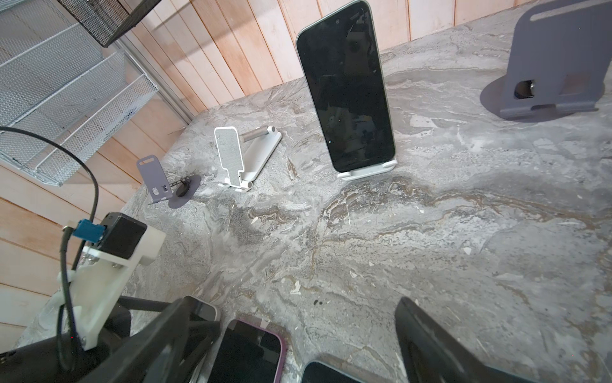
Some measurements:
Input: Estimate how much forward motion is left before the fingertips draw level with the propped phone.
Output: Only counting the approach direction, the propped phone is forward of the fingertip plane by 0.173 m.
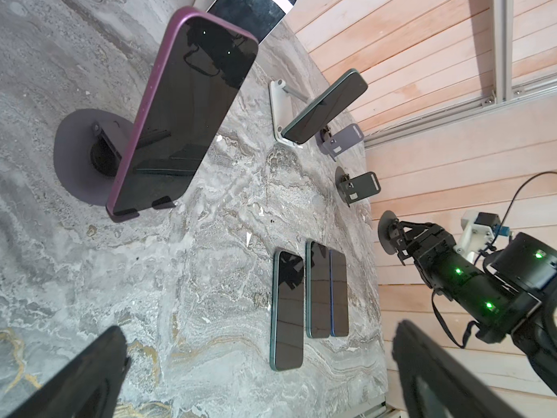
Input: Estimate how much forward motion is left before the fingertips draw level with the purple case at <181, 112>.
Output: Only counting the approach direction, the purple case at <181, 112> is forward of the fingertip plane by 0.116 m.
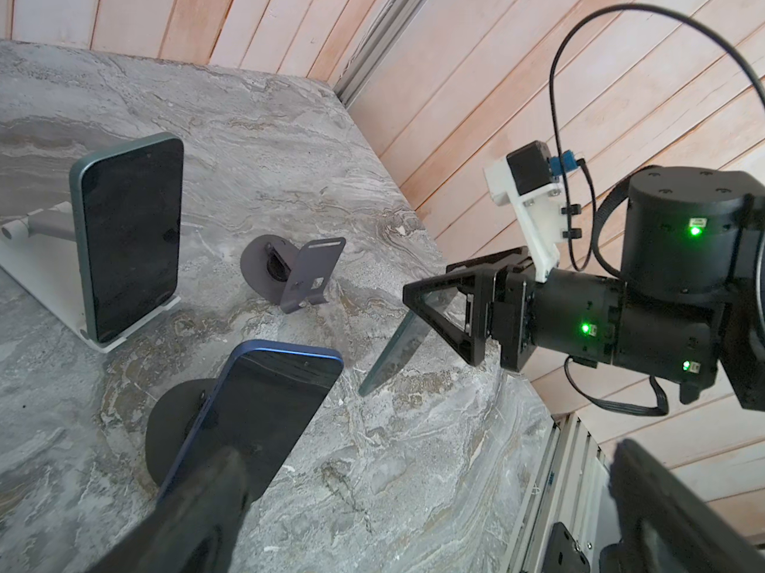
Input: Estimate how much forward motion is left before the fingertips draw level with the white stand at <28, 242>.
Output: Only counting the approach direction, the white stand at <28, 242> is forward of the fingertip plane by 0.210 m.
